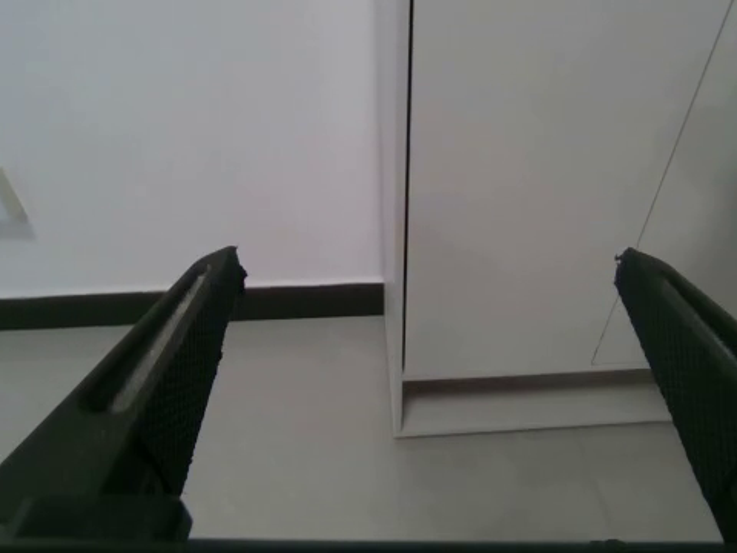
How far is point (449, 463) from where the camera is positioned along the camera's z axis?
607mm

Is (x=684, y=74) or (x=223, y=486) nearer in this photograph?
(x=684, y=74)

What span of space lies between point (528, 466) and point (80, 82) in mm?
691

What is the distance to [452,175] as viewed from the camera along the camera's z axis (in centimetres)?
39.9

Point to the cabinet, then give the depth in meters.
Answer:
[547, 185], 0.410 meters

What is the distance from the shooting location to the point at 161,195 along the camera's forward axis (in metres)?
0.656

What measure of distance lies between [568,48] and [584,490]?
49.2cm

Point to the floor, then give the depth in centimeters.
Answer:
[301, 415], 66.1 centimeters

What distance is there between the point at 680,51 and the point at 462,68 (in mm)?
161

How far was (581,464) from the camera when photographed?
0.602m

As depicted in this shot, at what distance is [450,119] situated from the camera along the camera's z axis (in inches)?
14.57

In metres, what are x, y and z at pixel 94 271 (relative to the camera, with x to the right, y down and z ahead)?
(-0.387, -0.008, 0.718)

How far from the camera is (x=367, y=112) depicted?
60.0 cm

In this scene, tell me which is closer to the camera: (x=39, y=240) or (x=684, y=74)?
(x=684, y=74)

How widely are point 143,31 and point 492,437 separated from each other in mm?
624

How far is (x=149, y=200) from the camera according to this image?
2.161ft

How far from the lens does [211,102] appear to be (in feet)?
1.931

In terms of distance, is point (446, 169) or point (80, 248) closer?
point (446, 169)

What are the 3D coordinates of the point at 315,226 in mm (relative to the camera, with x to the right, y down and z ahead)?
(-72, -69, 692)
